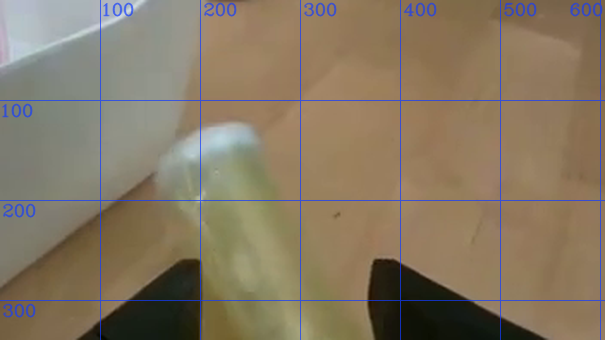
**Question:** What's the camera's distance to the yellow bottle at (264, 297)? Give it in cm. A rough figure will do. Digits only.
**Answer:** 12

